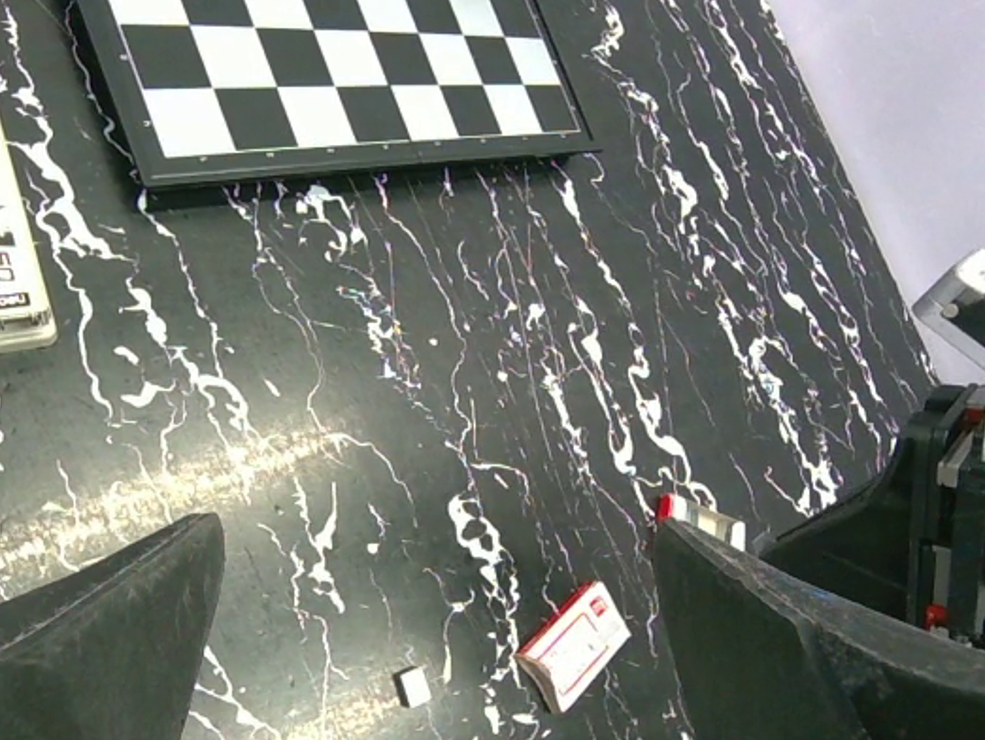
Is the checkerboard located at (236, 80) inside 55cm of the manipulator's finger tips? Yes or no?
Yes
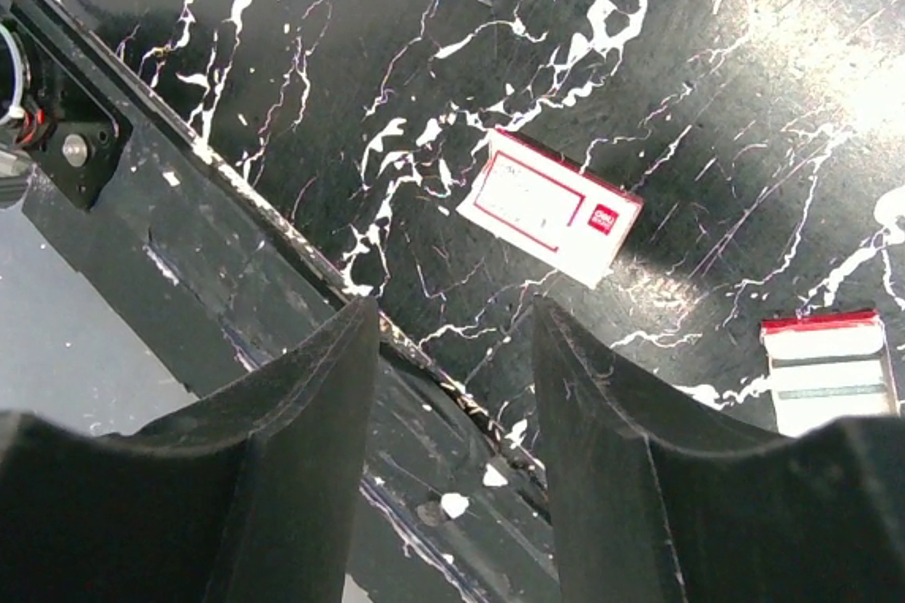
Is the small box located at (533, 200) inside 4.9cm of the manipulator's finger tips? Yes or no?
No
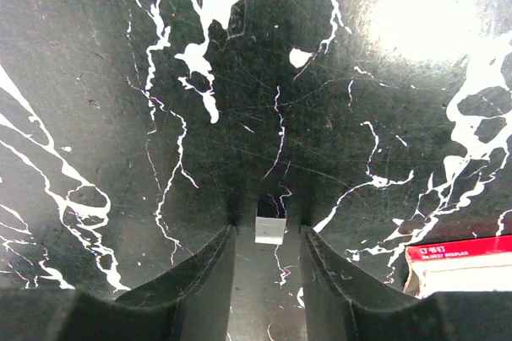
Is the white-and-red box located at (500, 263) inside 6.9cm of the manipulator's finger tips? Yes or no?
No
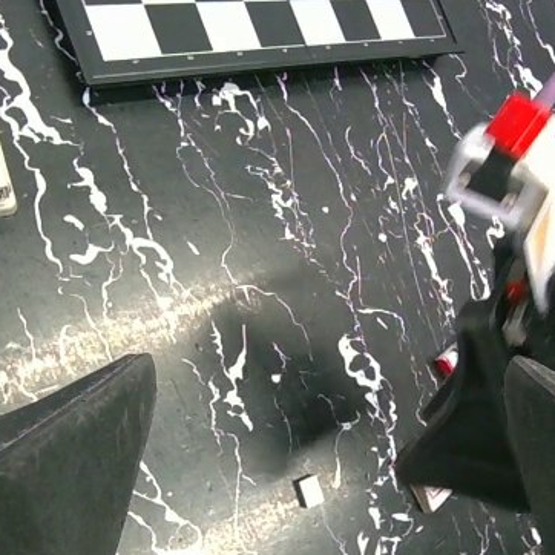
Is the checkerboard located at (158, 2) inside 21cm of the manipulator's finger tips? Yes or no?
No
